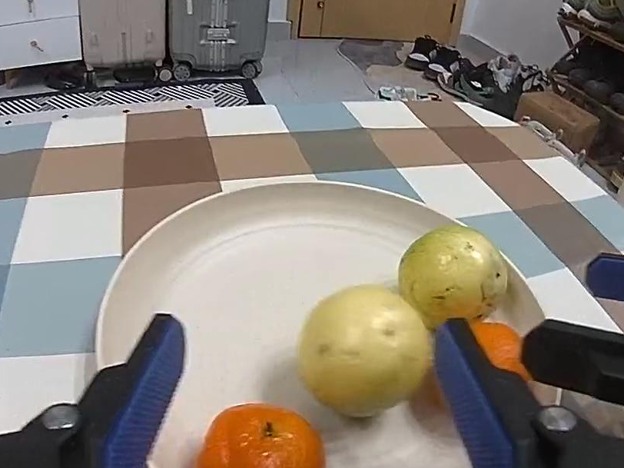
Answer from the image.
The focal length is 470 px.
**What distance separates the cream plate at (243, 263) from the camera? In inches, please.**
10.3 inches.

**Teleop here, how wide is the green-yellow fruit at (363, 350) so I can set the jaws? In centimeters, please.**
5.4 centimeters.

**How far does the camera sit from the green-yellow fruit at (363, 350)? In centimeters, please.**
17.3 centimeters.

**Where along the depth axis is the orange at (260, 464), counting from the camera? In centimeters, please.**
14.5 centimeters.

